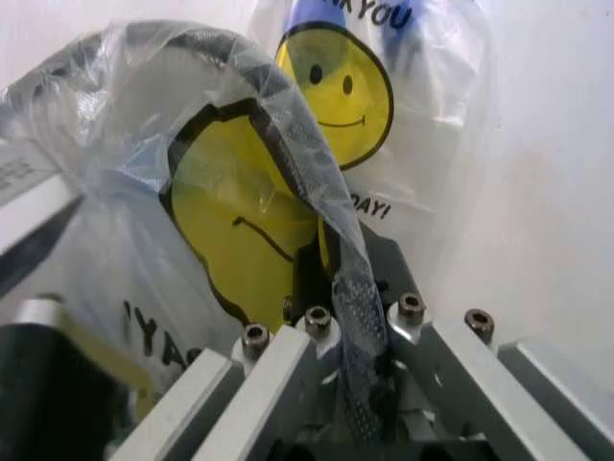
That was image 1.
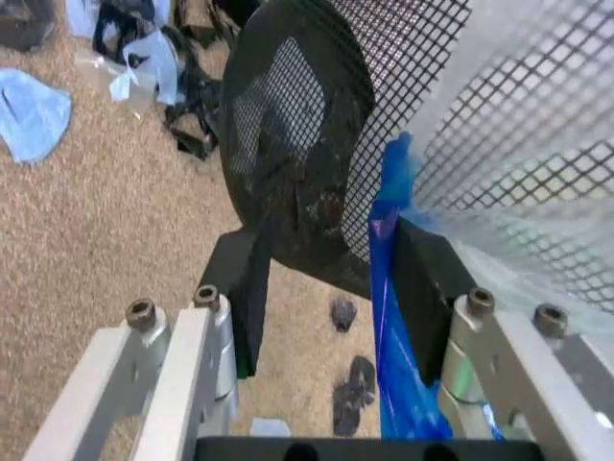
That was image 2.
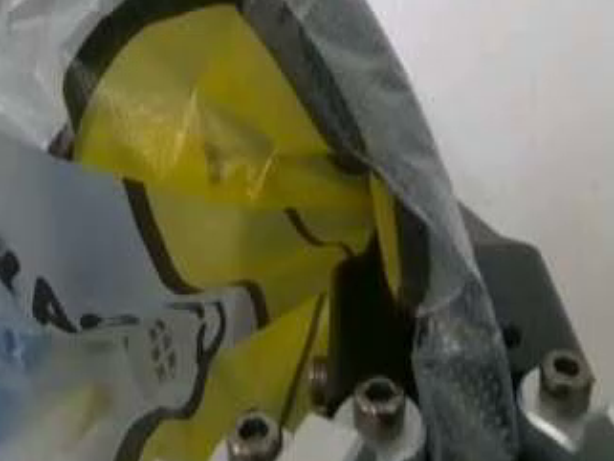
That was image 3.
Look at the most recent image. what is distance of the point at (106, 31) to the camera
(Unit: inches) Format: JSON {"value_in": 5.5}
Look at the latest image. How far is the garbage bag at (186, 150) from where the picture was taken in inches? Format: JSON {"value_in": 5.4}
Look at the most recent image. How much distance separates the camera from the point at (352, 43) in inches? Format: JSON {"value_in": 4.4}
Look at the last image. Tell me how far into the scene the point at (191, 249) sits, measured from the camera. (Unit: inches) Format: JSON {"value_in": 5.7}
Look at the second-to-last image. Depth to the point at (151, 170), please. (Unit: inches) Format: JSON {"value_in": 12.5}
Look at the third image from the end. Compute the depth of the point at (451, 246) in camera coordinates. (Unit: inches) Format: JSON {"value_in": 15.4}
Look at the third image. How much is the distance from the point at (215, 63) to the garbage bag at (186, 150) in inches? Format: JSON {"value_in": 0.6}
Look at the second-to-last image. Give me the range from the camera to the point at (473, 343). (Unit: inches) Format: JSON {"value_in": 3.3}
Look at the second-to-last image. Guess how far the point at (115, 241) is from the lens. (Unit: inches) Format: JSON {"value_in": 11.3}
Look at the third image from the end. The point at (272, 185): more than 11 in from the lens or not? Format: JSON {"value": false}
